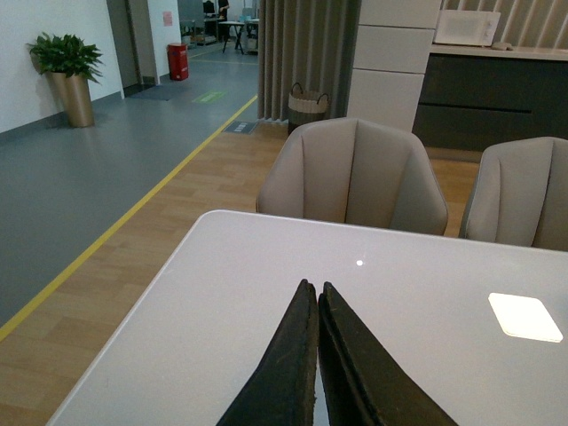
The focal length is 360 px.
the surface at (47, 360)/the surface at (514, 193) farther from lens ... the surface at (47, 360)
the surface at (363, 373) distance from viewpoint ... 0.066m
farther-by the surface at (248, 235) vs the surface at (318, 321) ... 0.693m
